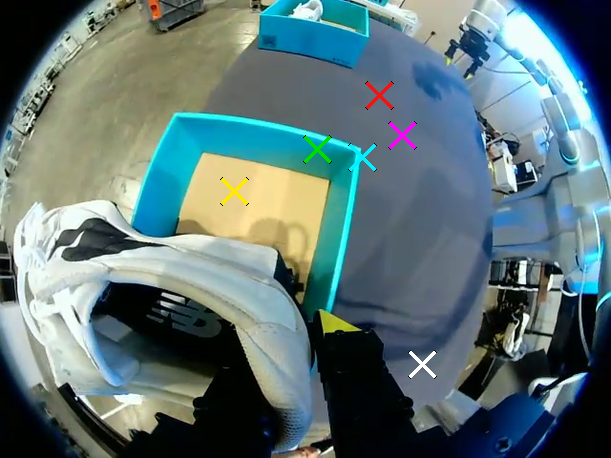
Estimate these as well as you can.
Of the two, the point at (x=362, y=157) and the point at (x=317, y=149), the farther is the point at (x=362, y=157).
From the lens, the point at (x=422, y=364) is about 41.0 centimetres away.
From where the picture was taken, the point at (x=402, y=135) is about 45.4 centimetres away.
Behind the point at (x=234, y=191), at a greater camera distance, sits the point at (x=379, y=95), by 8.8 centimetres.
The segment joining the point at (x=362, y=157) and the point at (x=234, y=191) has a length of 28.8 centimetres.
